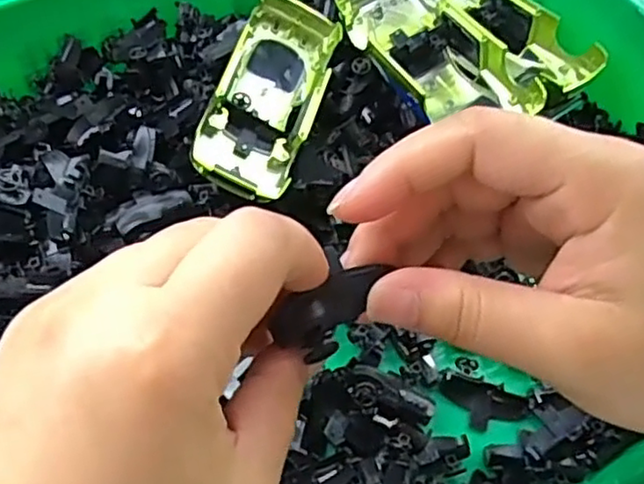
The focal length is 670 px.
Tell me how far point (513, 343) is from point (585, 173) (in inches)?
1.85

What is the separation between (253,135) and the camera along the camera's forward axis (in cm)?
35.9

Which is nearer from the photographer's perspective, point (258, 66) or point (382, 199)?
point (382, 199)

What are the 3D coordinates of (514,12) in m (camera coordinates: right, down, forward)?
(0.115, -0.138, 0.417)

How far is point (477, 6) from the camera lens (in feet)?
1.414

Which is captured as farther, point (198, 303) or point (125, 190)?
point (125, 190)

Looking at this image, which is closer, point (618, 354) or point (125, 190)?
point (618, 354)

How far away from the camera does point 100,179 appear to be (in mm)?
337

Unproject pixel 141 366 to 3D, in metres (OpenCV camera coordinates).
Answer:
(-0.035, 0.024, 0.126)

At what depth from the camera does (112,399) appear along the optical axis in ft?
0.411

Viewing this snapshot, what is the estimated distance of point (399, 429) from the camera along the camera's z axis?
0.307 metres

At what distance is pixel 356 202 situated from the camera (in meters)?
0.187

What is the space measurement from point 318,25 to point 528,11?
12.7 centimetres

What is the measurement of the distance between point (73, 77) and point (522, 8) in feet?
0.876

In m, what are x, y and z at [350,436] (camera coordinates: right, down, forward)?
(0.012, 0.087, 0.302)

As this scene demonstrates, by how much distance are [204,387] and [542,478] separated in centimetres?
22.5

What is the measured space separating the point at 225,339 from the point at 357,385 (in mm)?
183

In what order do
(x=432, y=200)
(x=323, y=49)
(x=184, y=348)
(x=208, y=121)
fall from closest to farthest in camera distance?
(x=184, y=348)
(x=432, y=200)
(x=208, y=121)
(x=323, y=49)

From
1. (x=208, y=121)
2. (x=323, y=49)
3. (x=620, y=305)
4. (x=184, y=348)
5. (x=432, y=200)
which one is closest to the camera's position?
(x=184, y=348)

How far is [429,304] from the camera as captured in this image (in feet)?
0.618

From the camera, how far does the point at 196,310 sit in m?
0.133

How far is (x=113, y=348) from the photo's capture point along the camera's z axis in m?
0.127

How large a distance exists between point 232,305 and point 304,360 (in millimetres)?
58
